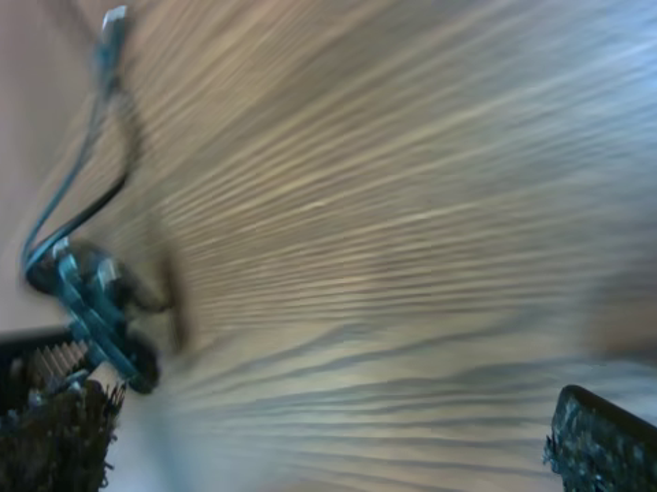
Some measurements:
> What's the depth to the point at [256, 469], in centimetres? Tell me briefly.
The point at [256, 469] is at a depth of 26.6 cm.
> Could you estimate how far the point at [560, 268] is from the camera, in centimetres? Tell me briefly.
The point at [560, 268] sits 10.6 cm from the camera.
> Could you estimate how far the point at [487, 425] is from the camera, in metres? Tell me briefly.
In this image, the depth of the point at [487, 425] is roughly 0.136 m.
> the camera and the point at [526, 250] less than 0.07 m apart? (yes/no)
no
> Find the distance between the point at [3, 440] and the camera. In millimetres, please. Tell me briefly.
Measured from the camera, the point at [3, 440] is 66 mm away.
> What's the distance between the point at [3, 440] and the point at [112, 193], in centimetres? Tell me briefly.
Going straight from the point at [3, 440] to the point at [112, 193] covers 26.3 cm.
